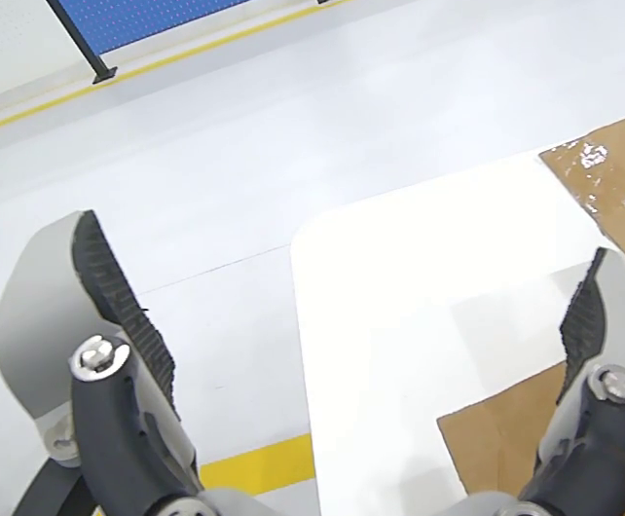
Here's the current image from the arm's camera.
Is pixel column 617, row 75 nearer the camera than pixel column 245, row 16 is?
1) Yes
2) No
1
Depth ordering question: pixel column 319, row 56 in front of pixel column 136, row 272 relative to the camera?
1) No
2) Yes
1
From the camera, how far is pixel column 420, row 511?
1) 0.2 metres
2) 0.3 metres
2
Ranking pixel column 253, row 462 and pixel column 331, row 359 by distance from the camera, which comes out farther?
1) pixel column 253, row 462
2) pixel column 331, row 359
1
